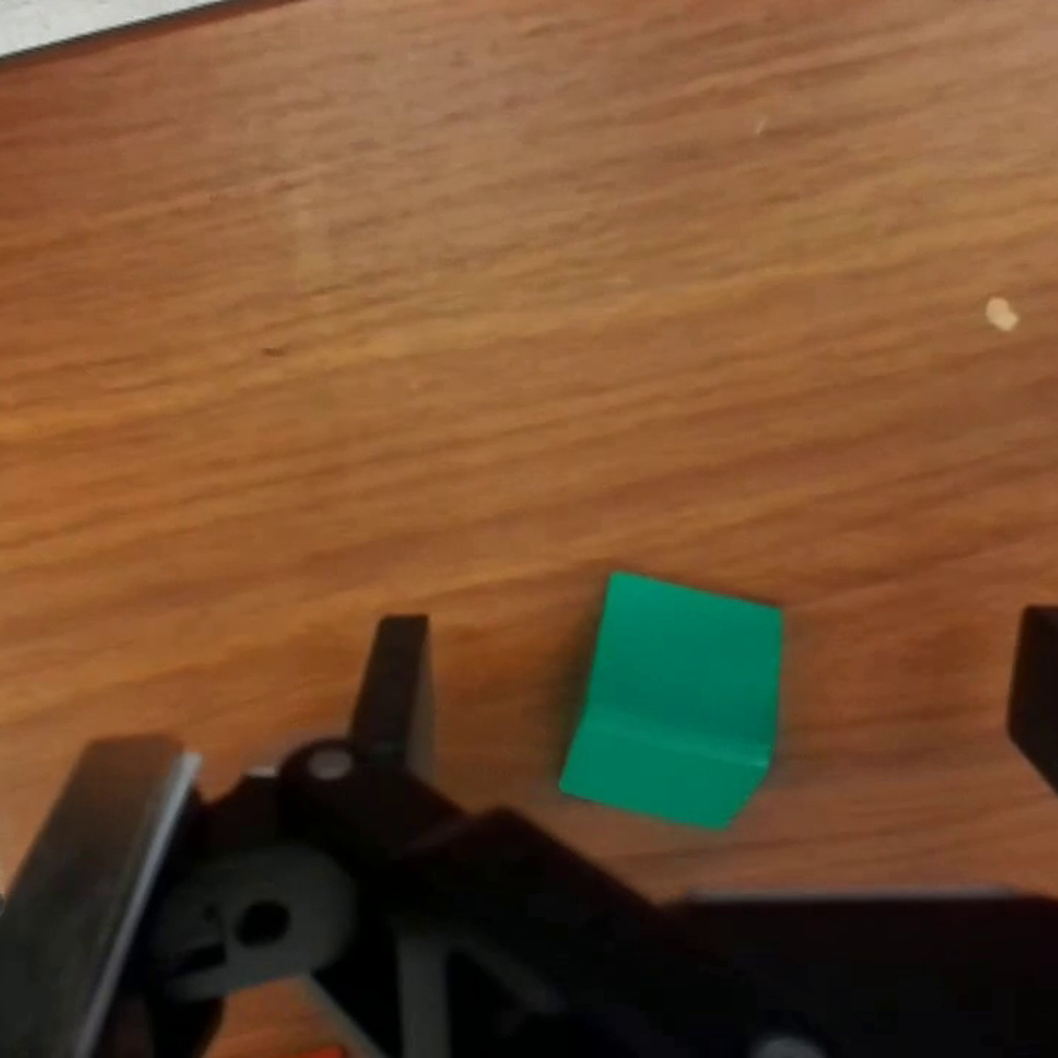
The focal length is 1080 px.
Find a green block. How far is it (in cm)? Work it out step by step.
Pixel: (672, 744)
Opposite edges: (654, 814), (709, 592)
Span in pixels = √((709 - 654)² + (814 - 592)²) = 229 px
Physical span ≈ 3.6 cm
Depth = focal length · physical span / span in pixels = 1080 · 3.6 / 229 = 17.0 cm
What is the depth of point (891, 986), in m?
0.085
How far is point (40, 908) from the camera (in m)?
0.091
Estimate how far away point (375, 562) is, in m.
0.183
